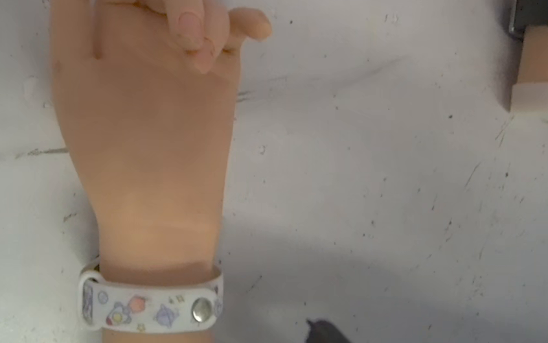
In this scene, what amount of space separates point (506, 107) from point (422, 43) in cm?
7.5

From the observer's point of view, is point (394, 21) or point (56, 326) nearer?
point (56, 326)

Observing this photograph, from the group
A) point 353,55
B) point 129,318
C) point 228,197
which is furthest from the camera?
point 353,55

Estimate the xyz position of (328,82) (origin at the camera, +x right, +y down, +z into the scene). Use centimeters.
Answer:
(2.8, -4.8, 26.0)

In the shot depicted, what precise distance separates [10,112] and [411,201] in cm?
23.2

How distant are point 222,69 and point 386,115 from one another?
12.6 centimetres

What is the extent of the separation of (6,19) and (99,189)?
0.290 feet

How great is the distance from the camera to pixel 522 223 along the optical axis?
1.121 feet

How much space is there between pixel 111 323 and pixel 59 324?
0.054m

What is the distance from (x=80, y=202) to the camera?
7.82 inches

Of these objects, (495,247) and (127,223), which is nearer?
(127,223)

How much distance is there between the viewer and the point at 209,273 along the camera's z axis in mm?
190

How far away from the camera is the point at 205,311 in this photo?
0.176m

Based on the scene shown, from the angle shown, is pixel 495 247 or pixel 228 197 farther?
pixel 495 247

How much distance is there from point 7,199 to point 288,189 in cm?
14.6

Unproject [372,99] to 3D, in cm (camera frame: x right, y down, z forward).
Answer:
(5.4, -4.1, 27.6)

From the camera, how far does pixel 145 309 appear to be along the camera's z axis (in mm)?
166

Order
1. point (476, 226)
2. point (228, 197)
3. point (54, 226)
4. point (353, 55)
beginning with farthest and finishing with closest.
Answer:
point (476, 226) → point (353, 55) → point (228, 197) → point (54, 226)

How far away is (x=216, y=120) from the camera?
0.188 meters

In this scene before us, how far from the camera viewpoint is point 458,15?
11.89 inches

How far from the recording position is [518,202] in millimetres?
339

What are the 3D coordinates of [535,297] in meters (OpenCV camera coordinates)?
(0.158, 0.070, 0.352)

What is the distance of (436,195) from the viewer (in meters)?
0.305
